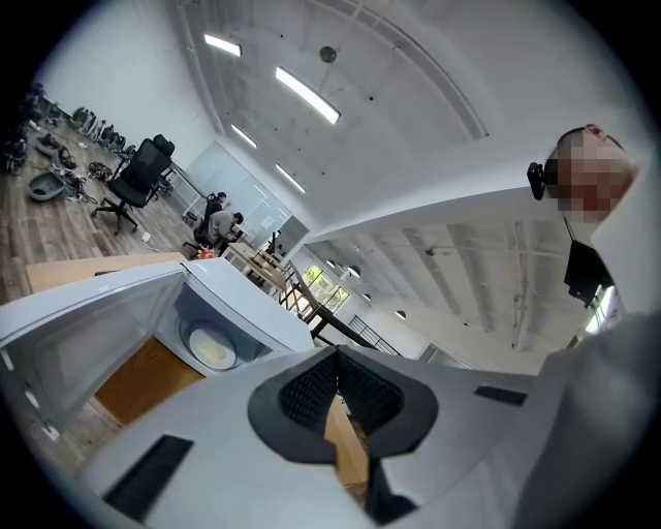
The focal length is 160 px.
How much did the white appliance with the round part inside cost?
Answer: I can't tell its price from the photo.
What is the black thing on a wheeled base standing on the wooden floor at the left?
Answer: An office chair
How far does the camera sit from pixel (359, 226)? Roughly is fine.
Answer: 7 ft
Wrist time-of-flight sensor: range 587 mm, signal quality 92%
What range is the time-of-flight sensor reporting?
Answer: The time-of-flight sensor reports a range of 587 mm.
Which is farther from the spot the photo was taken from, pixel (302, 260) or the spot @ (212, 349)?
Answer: Pixel (302, 260)
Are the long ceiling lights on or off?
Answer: On
